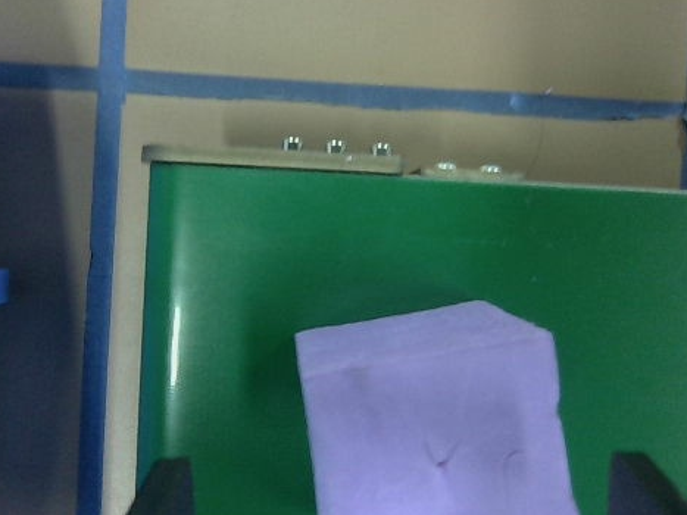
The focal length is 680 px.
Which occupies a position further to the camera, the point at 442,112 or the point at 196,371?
the point at 442,112

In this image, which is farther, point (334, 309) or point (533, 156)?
point (533, 156)

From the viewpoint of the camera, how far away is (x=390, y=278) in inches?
8.37

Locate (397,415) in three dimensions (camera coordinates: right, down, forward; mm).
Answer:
(14, 41, 179)

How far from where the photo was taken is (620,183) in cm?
28.1

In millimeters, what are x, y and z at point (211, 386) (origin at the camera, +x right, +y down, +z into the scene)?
(-41, 40, 211)

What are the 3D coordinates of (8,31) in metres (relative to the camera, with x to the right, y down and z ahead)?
(-0.134, -0.090, 0.268)

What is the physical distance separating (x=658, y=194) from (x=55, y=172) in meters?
0.224

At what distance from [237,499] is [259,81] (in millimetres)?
158

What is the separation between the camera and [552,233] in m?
0.214

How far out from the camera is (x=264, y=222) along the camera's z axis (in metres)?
0.209

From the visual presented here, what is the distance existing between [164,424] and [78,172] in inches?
4.59

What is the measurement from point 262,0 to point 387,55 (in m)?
0.055

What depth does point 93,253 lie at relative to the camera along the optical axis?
27.5 centimetres

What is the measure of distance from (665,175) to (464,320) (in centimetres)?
13.9

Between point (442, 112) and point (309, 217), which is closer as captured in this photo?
point (309, 217)

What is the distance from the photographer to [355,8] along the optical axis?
0.896ft

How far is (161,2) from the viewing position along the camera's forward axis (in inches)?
10.62

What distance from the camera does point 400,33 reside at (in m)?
0.274

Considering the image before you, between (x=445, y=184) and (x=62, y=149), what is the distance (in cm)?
15.8

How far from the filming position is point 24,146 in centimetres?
27.1
